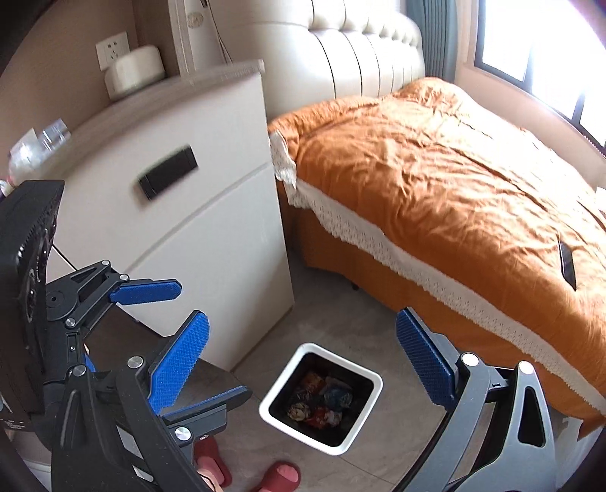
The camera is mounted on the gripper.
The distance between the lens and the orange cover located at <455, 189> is 18.6 in.
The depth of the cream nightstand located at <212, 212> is 12.5 in.
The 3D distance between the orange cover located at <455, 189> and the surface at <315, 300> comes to 24.5 in.
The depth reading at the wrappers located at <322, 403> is 22.9 in.
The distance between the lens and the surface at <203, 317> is 4.1 in.
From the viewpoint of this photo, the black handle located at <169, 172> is 8.9 in away.
